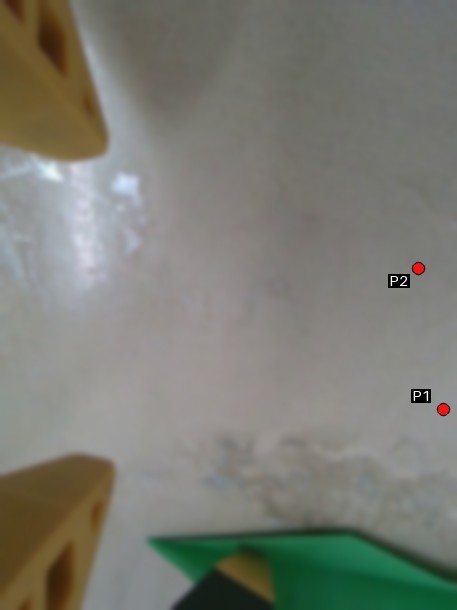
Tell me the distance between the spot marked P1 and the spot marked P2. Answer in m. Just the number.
0.065
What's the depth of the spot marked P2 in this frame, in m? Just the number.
0.119
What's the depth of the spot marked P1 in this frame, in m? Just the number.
0.147
